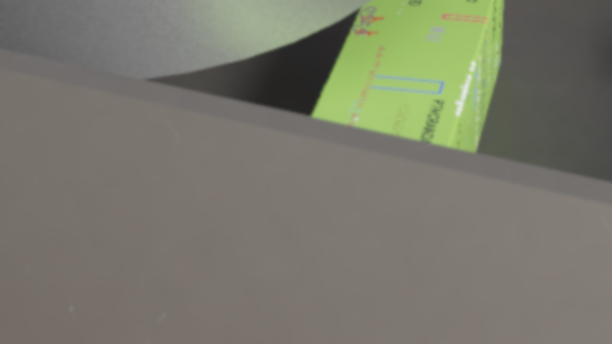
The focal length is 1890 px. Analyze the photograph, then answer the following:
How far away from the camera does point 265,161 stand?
1.305ft

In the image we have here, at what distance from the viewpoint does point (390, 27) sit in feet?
2.02

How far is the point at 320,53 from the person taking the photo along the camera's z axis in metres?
0.69

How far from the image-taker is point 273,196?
401 mm

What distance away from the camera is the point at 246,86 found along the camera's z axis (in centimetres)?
66.5

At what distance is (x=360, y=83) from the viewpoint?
1.906 ft

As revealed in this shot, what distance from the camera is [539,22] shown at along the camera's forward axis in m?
0.71

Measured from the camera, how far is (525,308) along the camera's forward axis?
0.39 m
